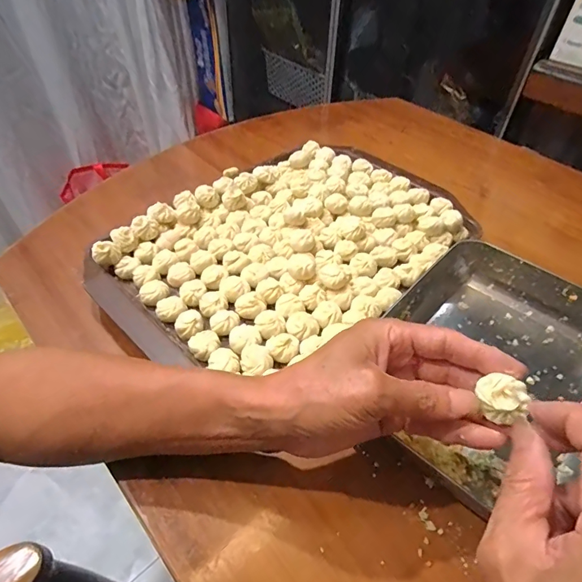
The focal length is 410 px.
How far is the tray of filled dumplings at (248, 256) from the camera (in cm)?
46.9
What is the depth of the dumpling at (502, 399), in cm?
24.2
